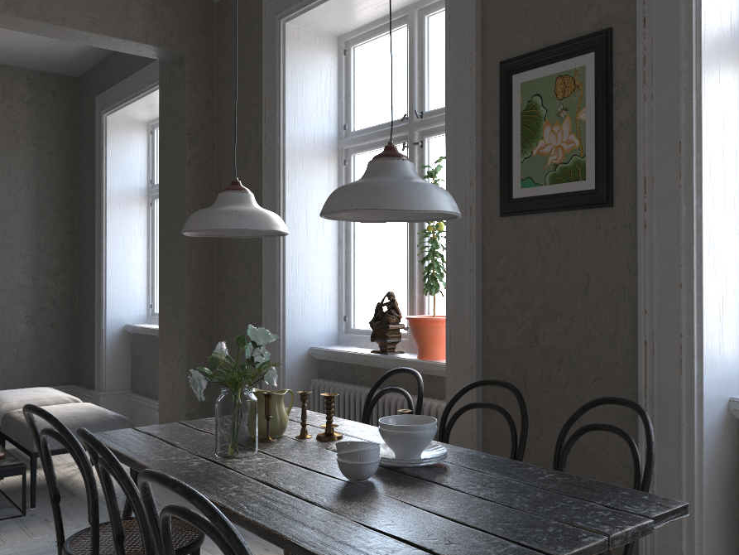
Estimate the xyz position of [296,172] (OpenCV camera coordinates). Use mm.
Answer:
(-419, -605, 4269)

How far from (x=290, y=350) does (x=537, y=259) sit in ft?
6.26

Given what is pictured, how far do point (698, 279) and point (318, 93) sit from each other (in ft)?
8.99

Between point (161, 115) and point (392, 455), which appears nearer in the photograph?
point (392, 455)

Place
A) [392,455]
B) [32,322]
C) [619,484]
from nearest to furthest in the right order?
[392,455], [619,484], [32,322]

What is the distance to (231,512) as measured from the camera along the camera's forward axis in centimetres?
181

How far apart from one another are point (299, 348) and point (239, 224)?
1.86 m

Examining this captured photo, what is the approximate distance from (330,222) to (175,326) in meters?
1.36

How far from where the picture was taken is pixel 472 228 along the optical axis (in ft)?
9.75

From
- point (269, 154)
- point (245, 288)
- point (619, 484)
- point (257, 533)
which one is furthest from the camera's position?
point (245, 288)

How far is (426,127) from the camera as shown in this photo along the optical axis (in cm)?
381

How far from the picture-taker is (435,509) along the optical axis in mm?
1774

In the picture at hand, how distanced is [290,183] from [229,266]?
84cm

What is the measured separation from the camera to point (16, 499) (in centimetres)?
449

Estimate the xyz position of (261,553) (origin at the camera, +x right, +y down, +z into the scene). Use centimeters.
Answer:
(-51, 130, 350)

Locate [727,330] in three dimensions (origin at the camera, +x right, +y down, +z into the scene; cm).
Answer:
(116, 17, 231)

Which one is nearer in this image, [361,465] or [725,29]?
[361,465]

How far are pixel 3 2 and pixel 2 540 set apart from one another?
9.42 ft

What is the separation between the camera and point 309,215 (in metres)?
4.32

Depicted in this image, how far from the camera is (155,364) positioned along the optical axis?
6.34 meters

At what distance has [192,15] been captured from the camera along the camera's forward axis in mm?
4866

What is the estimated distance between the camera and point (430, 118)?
3783mm

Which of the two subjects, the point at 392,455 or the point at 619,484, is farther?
the point at 619,484
